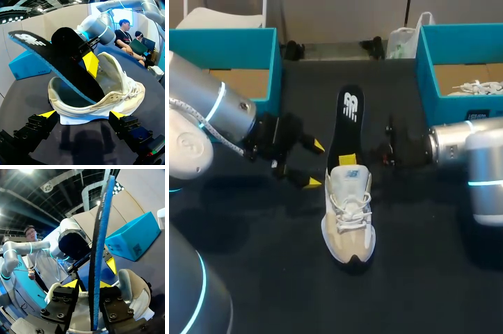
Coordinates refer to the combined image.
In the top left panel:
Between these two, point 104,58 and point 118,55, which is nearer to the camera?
point 104,58

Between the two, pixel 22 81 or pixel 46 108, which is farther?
pixel 22 81

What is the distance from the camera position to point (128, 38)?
3.391 feet

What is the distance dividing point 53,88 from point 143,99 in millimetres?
307

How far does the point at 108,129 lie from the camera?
0.504 ft

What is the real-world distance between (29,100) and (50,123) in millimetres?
238

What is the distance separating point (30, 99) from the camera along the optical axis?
24.2 centimetres

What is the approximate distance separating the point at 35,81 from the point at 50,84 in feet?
0.919

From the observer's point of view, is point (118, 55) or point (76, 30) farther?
point (118, 55)

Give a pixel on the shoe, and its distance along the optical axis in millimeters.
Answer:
(112,92), 114 millimeters

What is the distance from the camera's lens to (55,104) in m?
0.130

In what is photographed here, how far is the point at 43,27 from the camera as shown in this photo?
1.659m

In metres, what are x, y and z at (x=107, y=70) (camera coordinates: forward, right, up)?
(0.151, 0.055, 0.026)

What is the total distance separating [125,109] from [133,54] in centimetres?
106.1

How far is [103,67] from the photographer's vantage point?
5.96 inches

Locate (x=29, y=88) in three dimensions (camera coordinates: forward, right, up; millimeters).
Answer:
(294, -267, -28)

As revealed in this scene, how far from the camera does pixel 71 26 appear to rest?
1732mm

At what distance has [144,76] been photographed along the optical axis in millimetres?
305
